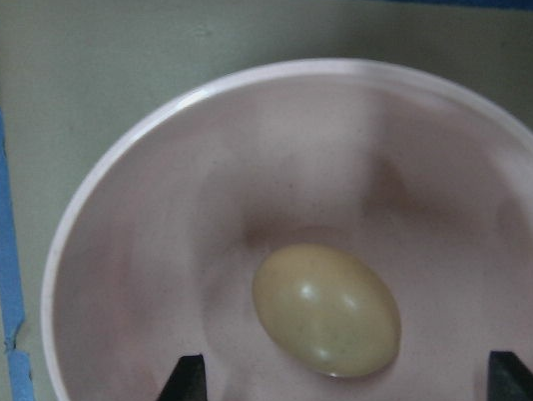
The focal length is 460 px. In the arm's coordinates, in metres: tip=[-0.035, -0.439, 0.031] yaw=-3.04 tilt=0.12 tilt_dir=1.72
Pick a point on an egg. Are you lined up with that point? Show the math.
Egg: pixel (325, 307)
Going straight down, the gripper lands at: (343, 366)
Error right in the picture ≈ -0.005 m
Error up in the picture ≈ 0.021 m
Picture right, in the arm's axes = (cos(yaw), sin(yaw)) = (cos(-3.04), sin(-3.04)) = (-0.995, -0.101)
Picture up, in the arm's axes = (-sin(yaw), cos(yaw)) = (0.101, -0.995)
Move = error right × picture right + error up × picture up = -0.005 × (-0.995, -0.101) + 0.021 × (0.101, -0.995) = (0.007, -0.020) m
New position = tip + move = (-0.035, -0.439) + (0.007, -0.020) = (-0.028, -0.459) m
Length of the move = √(0.007² + (-0.020)²) = 0.021 m
Lined up (within 0.02 m)? 0.021 ≥ 0.02, so no
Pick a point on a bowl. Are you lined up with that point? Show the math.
Bowl: pixel (380, 162)
Going straight down, the gripper lands at: (343, 366)
Error right in the picture ≈ 0.017 m
Error up in the picture ≈ 0.067 m
Picture right, in the arm's axes = (cos(yaw), sin(yaw)) = (cos(-3.04), sin(-3.04)) = (-0.995, -0.101)
Picture up, in the arm's axes = (-sin(yaw), cos(yaw)) = (0.101, -0.995)
Move = error right × picture right + error up × picture up = 0.017 × (-0.995, -0.101) + 0.067 × (0.101, -0.995) = (-0.010, -0.068) m
New position = tip + move = (-0.035, -0.439) + (-0.010, -0.068) = (-0.045, -0.507) m
Length of the move = √((-0.010)² + (-0.068)²) = 0.069 m
Lined up (within 0.02 m)? 0.069 ≥ 0.02, so no
